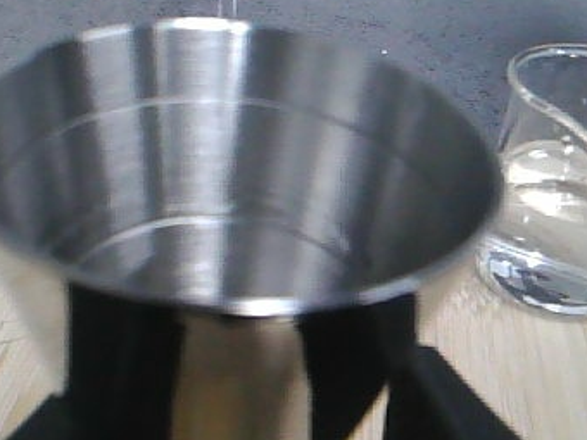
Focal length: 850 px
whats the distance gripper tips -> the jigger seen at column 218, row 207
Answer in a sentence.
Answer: Right now, the jigger seen at column 218, row 207 is 3.0 cm from the gripper tips.
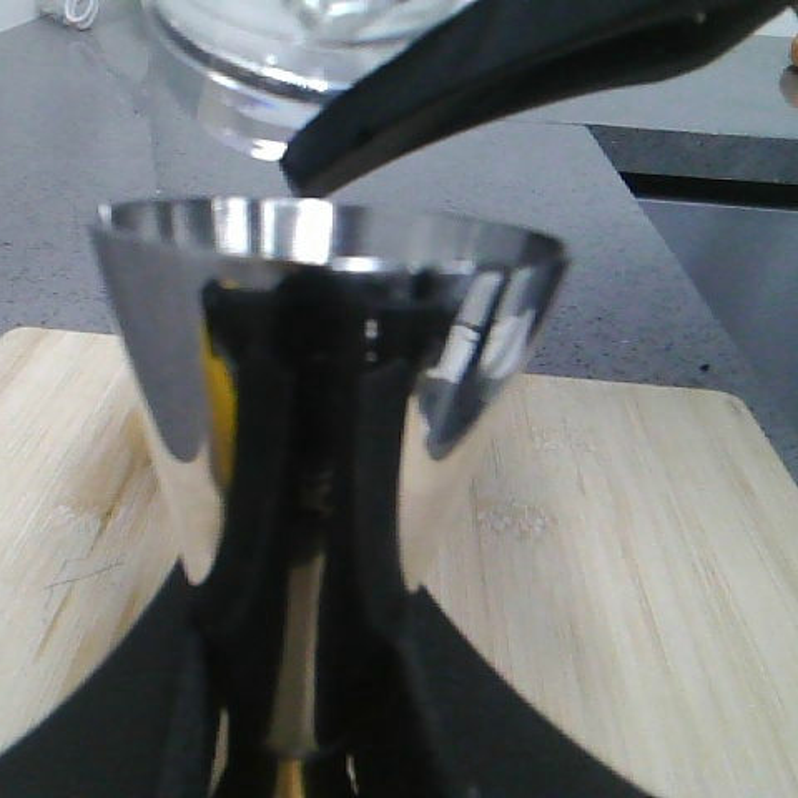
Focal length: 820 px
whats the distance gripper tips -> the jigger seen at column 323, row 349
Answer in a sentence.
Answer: Right now, the jigger seen at column 323, row 349 is 6.6 cm from the gripper tips.
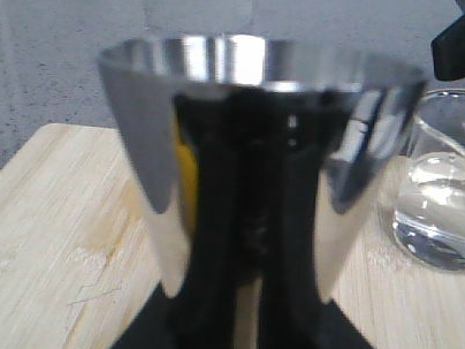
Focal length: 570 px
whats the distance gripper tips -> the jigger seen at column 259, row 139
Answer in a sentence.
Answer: Right now, the jigger seen at column 259, row 139 is 6.6 cm from the gripper tips.
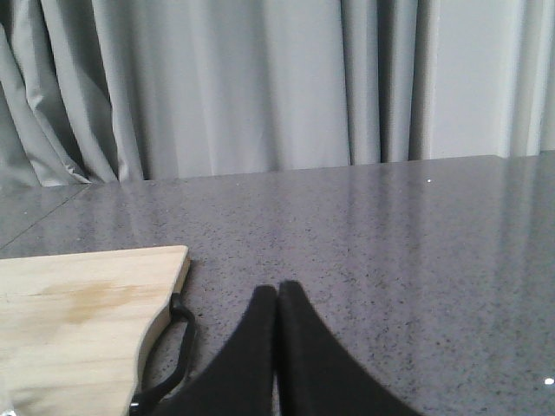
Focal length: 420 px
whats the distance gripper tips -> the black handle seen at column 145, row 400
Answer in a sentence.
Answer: Right now, the black handle seen at column 145, row 400 is 14.7 cm from the gripper tips.
